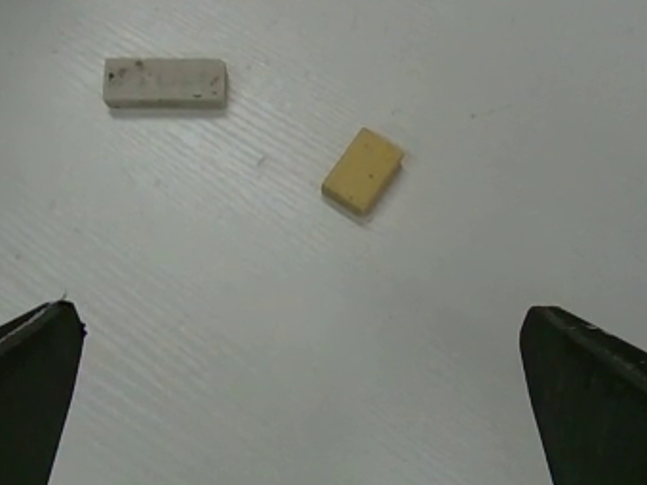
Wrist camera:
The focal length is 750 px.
### Do you know how wide the pale eraser seen at <136, 80> is, in millimeters?
Approx. 22 millimeters.

### Does the yellow eraser seen at <368, 166> measure wider than 40 millimeters across?
No.

### How long is the pale eraser seen at <136, 80> in actual size, in millimeters?
Approx. 54 millimeters.

